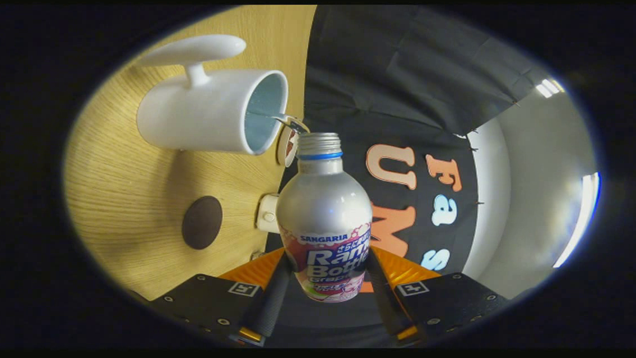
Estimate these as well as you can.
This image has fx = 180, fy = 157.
Can you tell how far the point at 341,275 is from the camera? I need it in mm. -> about 110mm
What distance separates the bottle at 324,215 from the camera? I need it in mm. -> about 95mm
How far off is the white cup at 212,112 from whoever took this picture? I need it in mm. -> about 80mm
Which one is closer to the lens, the point at 319,137 or the point at 398,250, in this image? -> the point at 319,137
Tell which is farther away: the point at 446,150 or the point at 315,153. -> the point at 446,150
What's the depth of the point at 412,207 in this frame? I need it in mm. -> about 864mm
distance from camera to the point at 237,124? I need it in mm. -> about 83mm
If you measured straight from the white cup at 212,112 to the point at 319,137 with a ruler, what would you get? I need it in mm. -> about 62mm
